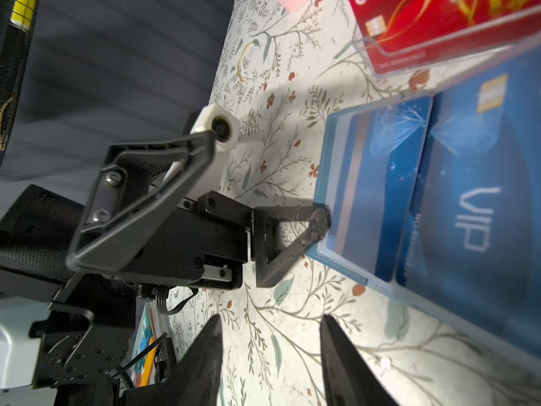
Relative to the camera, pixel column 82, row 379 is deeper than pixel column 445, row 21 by four inches.
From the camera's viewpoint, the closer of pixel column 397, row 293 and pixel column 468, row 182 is pixel column 468, row 182.
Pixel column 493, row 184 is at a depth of three inches.
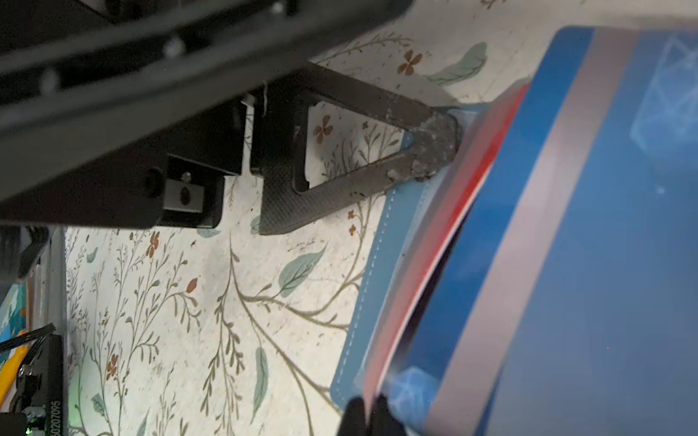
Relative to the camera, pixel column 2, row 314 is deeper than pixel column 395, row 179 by sixteen inches.
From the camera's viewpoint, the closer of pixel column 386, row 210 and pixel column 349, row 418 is pixel column 349, row 418.
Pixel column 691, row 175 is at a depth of three inches.
